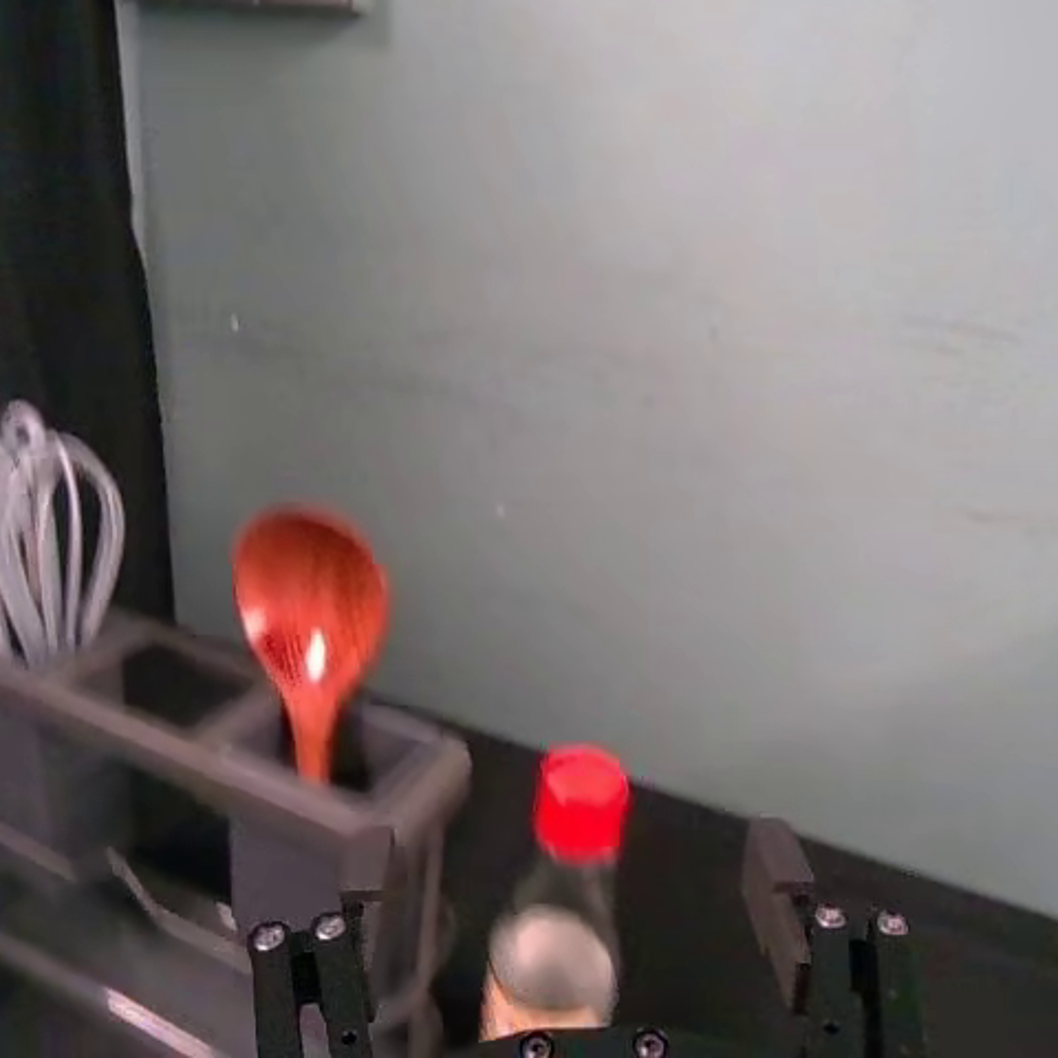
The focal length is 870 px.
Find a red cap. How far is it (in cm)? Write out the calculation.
Position in the image: (585, 792)
Opposite edges: (571, 857), (592, 745)
Apparent size = √((592 − 571)² + (857 − 745)²) = 114 px
Real size ≈ 3.8 cm
Depth = focal length × real size / apparent size = 870 × 3.8 / 114 = 29.0 cm
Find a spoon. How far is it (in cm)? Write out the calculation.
Position in the image: (309, 583)
Opposite edges: (260, 660), (385, 612)
Apparent size = √((385 − 260)² + (660 − 612)²) = 134 px
Real size ≈ 5.1 cm
Depth = focal length × real size / apparent size = 870 × 5.1 / 134 = 33.1 cm
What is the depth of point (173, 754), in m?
0.293
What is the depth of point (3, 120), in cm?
79.6
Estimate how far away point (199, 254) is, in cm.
90.4
